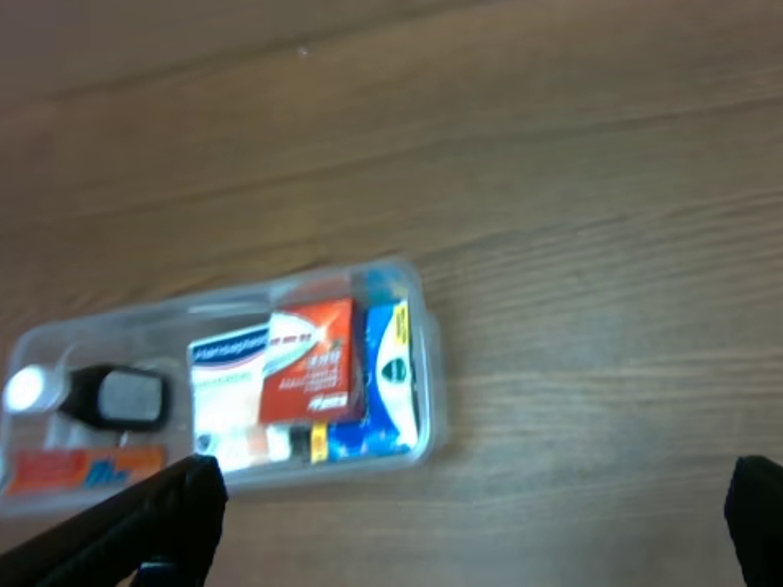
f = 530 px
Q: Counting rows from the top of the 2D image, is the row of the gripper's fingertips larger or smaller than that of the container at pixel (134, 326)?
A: larger
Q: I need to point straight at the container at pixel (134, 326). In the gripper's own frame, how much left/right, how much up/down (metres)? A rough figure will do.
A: left 0.28 m, down 0.14 m
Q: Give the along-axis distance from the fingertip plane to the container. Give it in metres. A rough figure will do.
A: approximately 0.31 m
